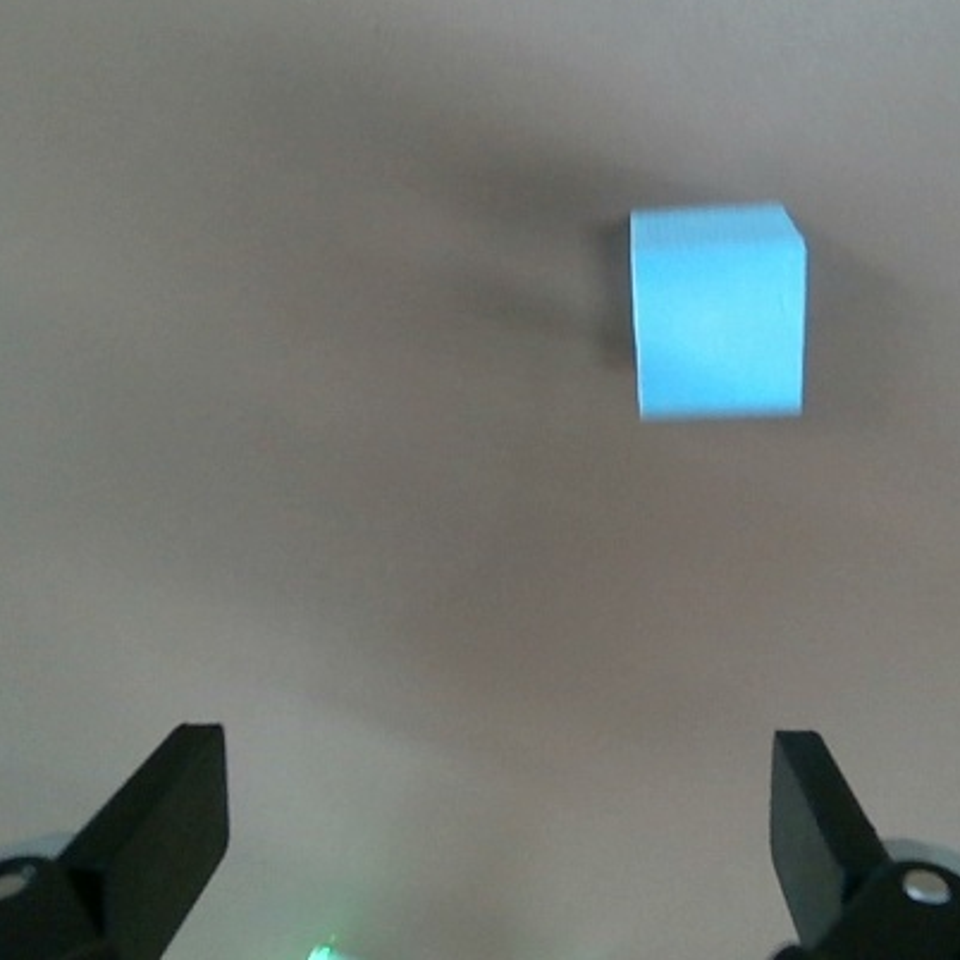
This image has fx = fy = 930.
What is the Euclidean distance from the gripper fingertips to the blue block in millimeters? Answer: Around 189 millimeters
